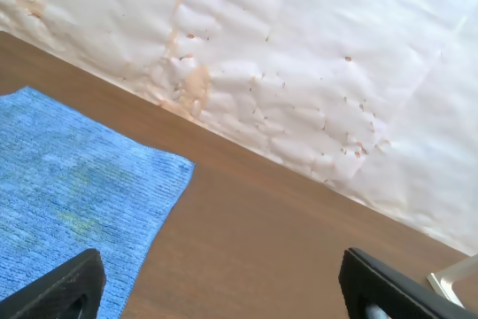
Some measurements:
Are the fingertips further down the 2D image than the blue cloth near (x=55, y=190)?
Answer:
yes
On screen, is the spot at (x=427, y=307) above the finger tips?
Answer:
no
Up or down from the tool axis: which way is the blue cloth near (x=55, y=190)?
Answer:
down
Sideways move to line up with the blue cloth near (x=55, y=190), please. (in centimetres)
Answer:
left: 19.0 cm
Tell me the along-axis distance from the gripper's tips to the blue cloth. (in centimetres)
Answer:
18.5 cm
